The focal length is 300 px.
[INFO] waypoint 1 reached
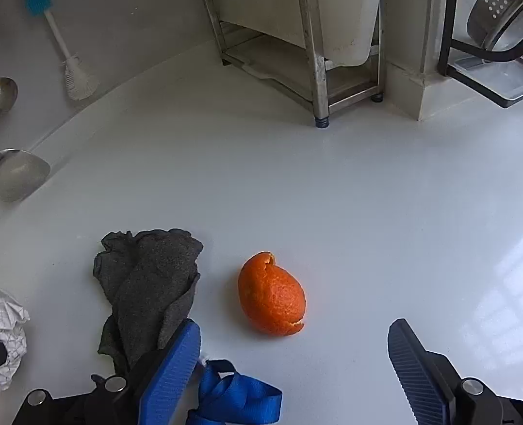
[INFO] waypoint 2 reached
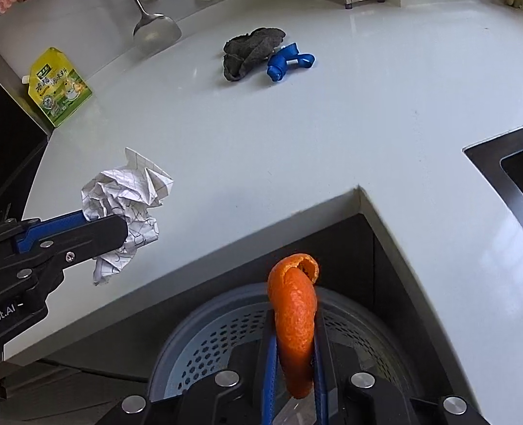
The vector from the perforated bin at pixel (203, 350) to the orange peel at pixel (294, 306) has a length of 9.7 inches.
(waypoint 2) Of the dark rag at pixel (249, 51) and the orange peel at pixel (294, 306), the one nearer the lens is the orange peel.
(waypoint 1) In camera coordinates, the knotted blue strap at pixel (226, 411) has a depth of 4.8 inches.
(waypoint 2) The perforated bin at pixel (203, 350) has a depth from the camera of 11.8 inches.
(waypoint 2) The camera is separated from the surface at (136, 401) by 2.5 inches.
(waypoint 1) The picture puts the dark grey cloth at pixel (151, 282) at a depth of 6.7 inches.
